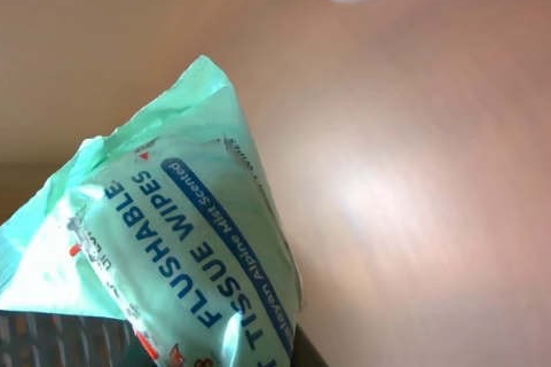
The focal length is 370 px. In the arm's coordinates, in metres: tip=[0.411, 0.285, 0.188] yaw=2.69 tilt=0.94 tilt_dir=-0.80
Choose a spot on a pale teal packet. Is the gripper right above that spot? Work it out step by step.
Pale teal packet: at (142, 242)
Going straight down, the gripper lands at: (497, 212)
Gap right in the picture ≈ 0.003 m
Gap up in the picture ≈ 0.025 m, ignoring height (the point only appears below the landing spot because of the viewpoint)
Picture right, in the arm's axes = (cos(yaw), sin(yaw)) = (cos(2.69), sin(2.69)) = (-0.900, 0.436)
Picture up, in the arm's axes = (-sin(yaw), cos(yaw)) = (-0.436, -0.900)
Move = gap right × picture right + gap up × picture up = 0.003 × (-0.900, 0.436) + 0.025 × (-0.436, -0.900) = (-0.014, -0.021) m
Goal = tip + move = (0.411, 0.285) + (-0.014, -0.021) = (0.397, 0.264) m
Distance to move = √((-0.014)² + (-0.021)²) = 0.025 m
Lined up (within 0.02 m)? 0.025 ≥ 0.02, so no
